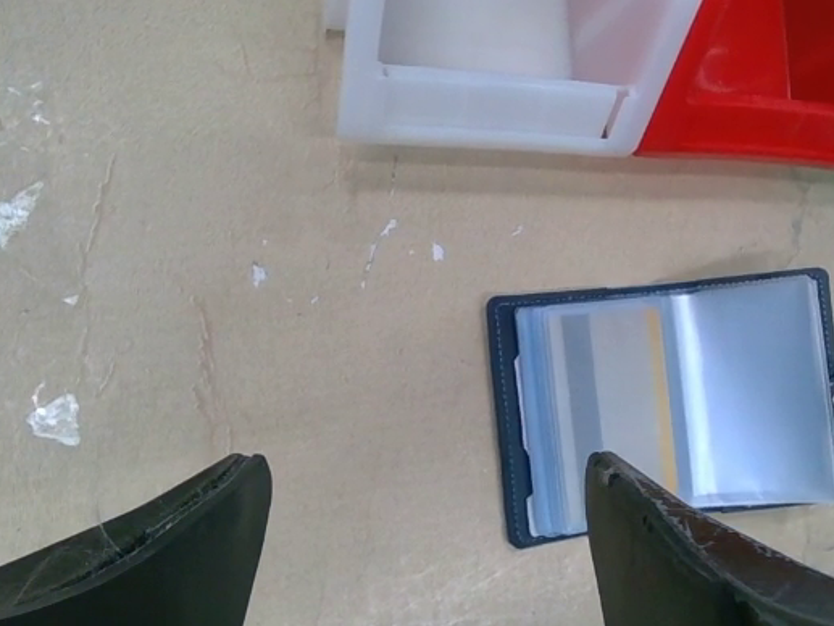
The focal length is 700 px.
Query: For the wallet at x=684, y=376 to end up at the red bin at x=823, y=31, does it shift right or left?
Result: right
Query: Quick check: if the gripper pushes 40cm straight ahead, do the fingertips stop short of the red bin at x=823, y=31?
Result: No.
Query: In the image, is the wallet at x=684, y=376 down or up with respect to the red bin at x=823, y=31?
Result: down
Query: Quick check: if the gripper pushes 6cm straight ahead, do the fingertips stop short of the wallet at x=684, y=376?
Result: Yes.
